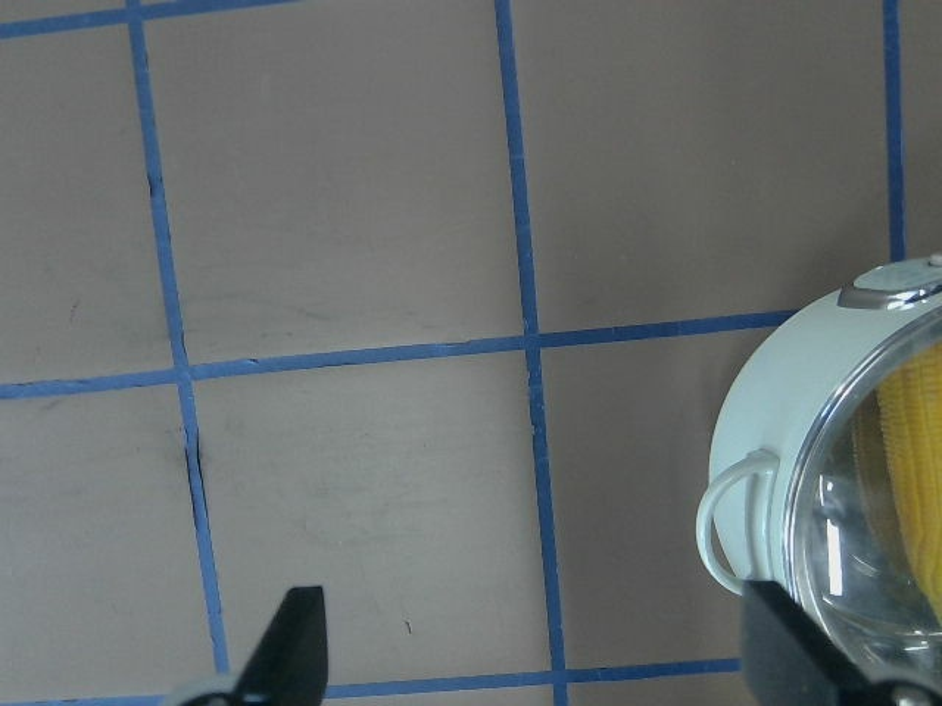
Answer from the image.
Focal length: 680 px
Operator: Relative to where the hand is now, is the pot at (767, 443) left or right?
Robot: right
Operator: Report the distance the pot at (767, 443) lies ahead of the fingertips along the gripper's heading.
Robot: roughly 19.3 centimeters
